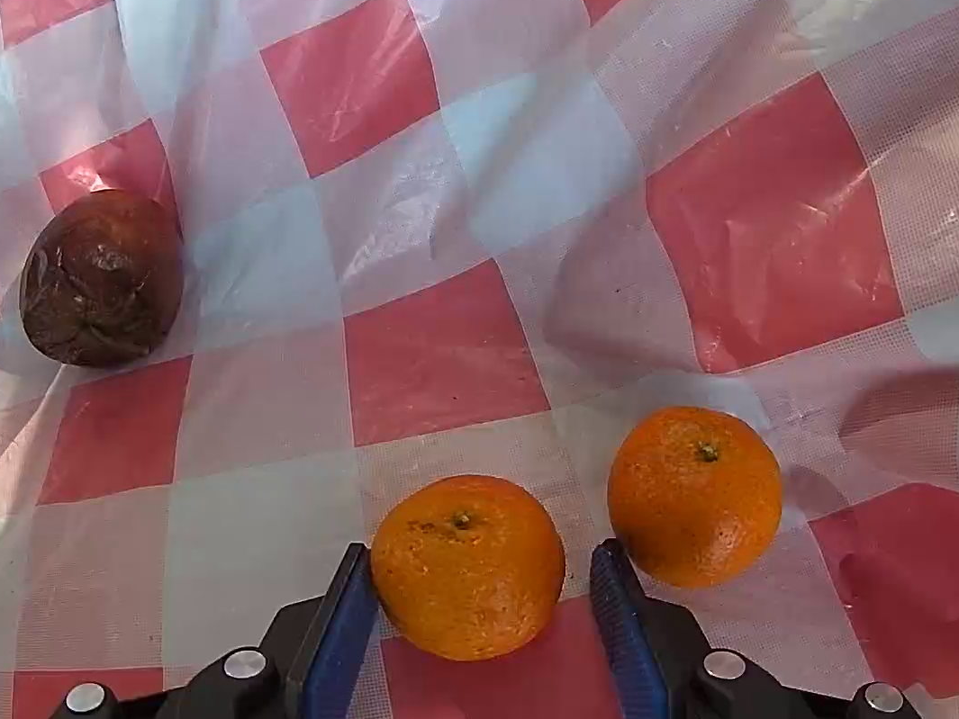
### What's the grasp width for the dimpled orange mandarin at pixel (471, 552), in centimetres? Number only.
3.6

### farther from camera: the dimpled orange mandarin at pixel (471, 552) or the dark shrivelled fruit at pixel (101, 289)?
dark shrivelled fruit

